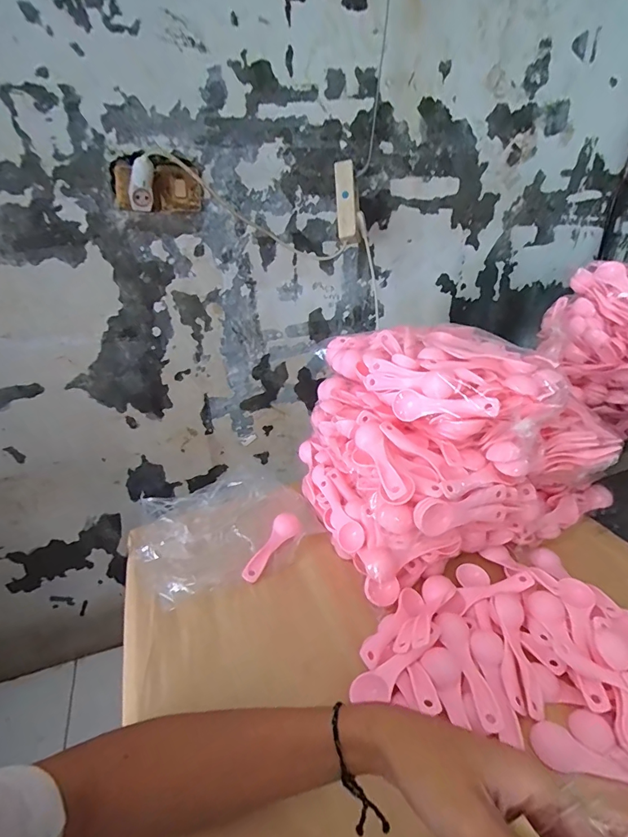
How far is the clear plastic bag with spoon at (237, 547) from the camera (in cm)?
57.7
